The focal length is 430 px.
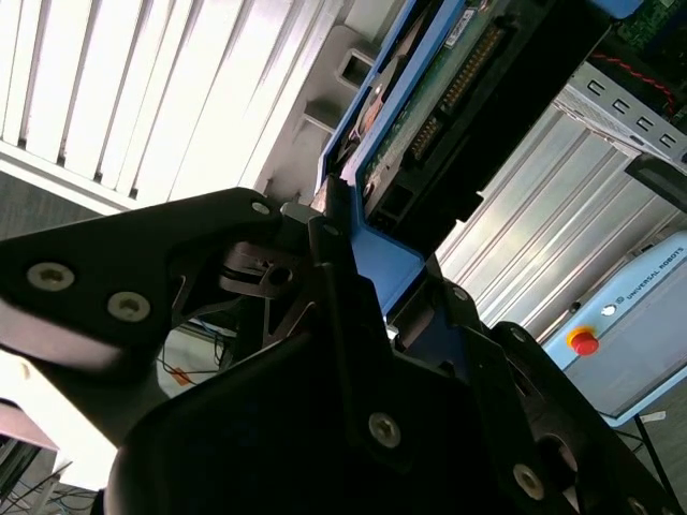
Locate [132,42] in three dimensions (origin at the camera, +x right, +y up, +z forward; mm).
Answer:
(-197, 200, 396)

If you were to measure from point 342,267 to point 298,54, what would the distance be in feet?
1.184

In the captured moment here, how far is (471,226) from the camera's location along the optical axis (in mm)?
499

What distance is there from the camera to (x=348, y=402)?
6.8cm

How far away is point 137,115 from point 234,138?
99mm

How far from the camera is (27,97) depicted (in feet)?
1.381

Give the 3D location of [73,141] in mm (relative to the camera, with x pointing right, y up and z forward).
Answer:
(-284, 121, 445)

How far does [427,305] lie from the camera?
0.131 meters

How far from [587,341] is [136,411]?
1.863 feet

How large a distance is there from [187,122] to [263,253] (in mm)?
381

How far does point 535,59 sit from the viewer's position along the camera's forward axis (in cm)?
10.6

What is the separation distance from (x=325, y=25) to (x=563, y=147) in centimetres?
27.5

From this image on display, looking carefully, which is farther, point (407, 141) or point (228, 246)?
point (407, 141)

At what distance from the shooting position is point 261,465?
0.194 ft

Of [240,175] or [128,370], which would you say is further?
[240,175]

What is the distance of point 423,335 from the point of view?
4.92 inches

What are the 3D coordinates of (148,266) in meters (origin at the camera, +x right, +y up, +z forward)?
(-0.036, -0.002, 0.079)

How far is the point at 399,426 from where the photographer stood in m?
0.069

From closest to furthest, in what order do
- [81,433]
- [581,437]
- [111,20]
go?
1. [81,433]
2. [581,437]
3. [111,20]

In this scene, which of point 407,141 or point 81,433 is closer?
point 81,433

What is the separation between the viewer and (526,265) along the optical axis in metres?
0.528

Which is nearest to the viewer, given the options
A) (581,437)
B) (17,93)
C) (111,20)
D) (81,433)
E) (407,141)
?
(81,433)

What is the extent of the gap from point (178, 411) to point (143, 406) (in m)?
0.013
